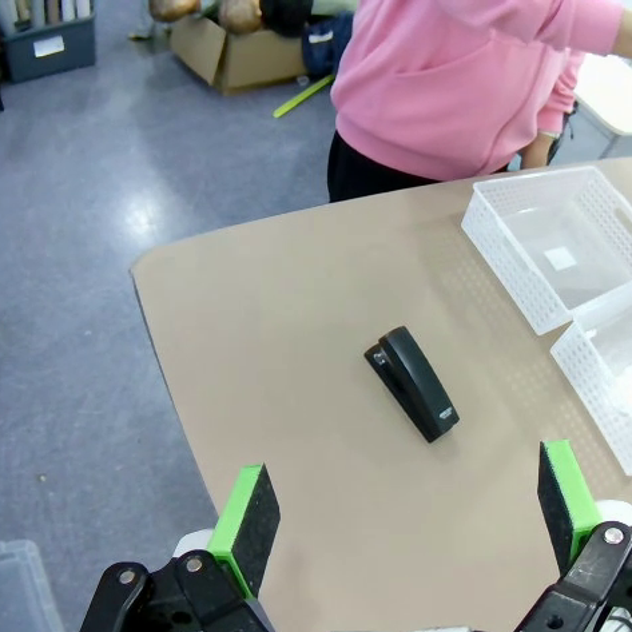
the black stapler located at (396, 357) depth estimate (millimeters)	470
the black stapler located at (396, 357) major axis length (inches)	4.4
